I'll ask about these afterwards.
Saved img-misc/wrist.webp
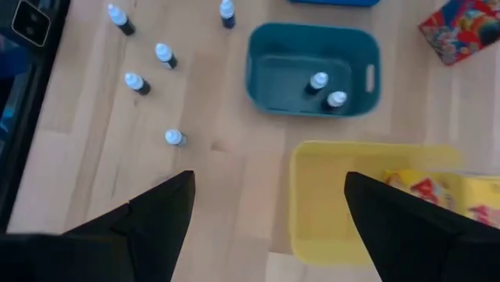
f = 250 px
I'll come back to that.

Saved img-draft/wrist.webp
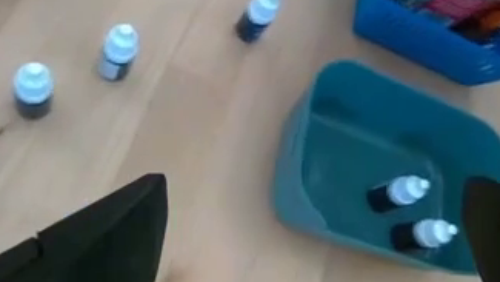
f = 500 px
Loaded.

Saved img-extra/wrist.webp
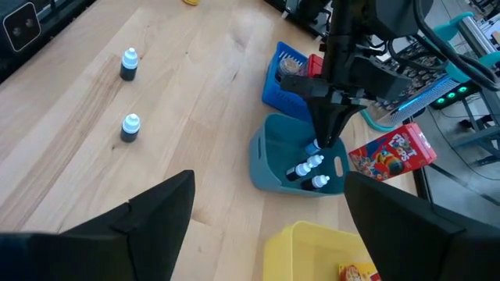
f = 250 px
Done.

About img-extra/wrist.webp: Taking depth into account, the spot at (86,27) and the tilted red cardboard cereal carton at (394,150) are 20.1 inches apart.
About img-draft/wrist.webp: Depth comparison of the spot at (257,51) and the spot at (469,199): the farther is the spot at (257,51).
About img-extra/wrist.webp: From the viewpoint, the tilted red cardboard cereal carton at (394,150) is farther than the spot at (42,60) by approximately 5.4 inches.
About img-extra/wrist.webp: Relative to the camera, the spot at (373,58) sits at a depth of 13.1 inches.
